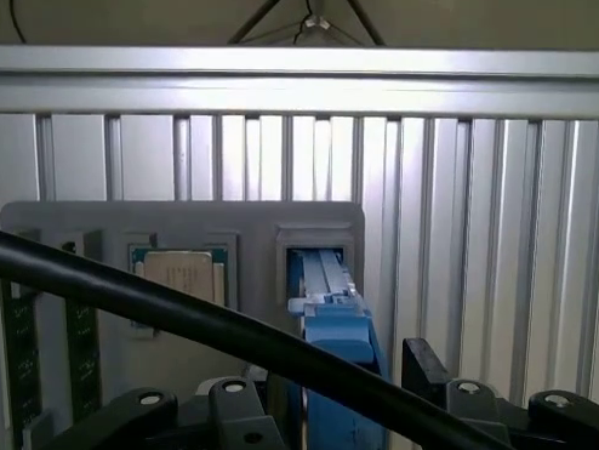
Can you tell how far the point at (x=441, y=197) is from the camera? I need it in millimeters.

I'd estimate 273 mm.

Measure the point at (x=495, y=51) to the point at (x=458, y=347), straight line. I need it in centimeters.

17.2 cm

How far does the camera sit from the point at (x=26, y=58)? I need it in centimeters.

It's 26.6 cm away.

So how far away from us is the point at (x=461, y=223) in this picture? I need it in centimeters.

27.6 cm.

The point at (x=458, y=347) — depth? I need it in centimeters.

It's about 28.2 cm away.

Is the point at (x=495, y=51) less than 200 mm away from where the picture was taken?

no

